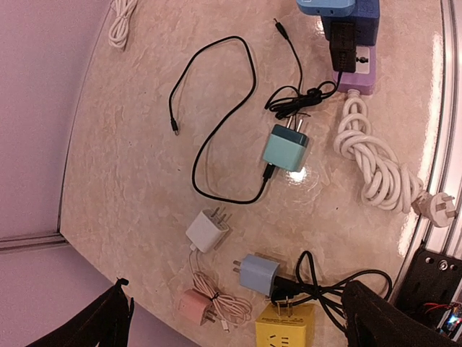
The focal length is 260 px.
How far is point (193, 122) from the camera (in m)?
0.370
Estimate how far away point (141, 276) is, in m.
0.415
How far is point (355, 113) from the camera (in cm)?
25.0
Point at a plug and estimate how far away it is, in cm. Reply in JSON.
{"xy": [209, 227], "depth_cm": 32.1}
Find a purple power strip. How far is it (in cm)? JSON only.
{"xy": [362, 81], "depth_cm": 23.6}
